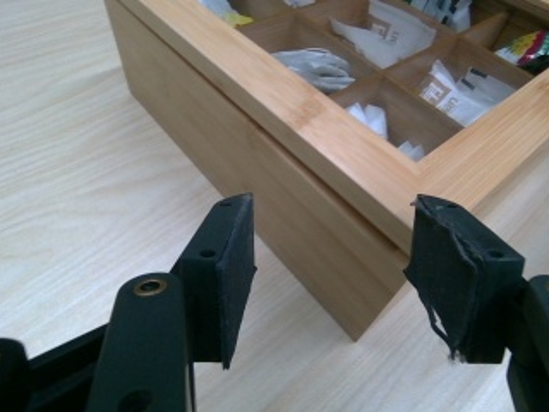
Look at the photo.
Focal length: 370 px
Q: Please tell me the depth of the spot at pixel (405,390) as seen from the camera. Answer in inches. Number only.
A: 6.6
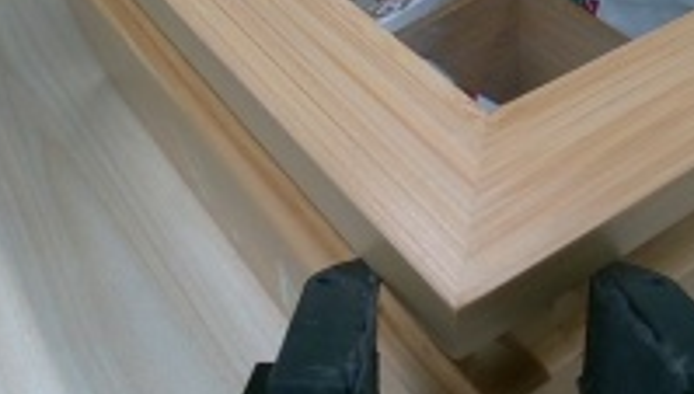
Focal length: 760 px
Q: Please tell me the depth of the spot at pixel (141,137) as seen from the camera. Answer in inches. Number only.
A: 11.0
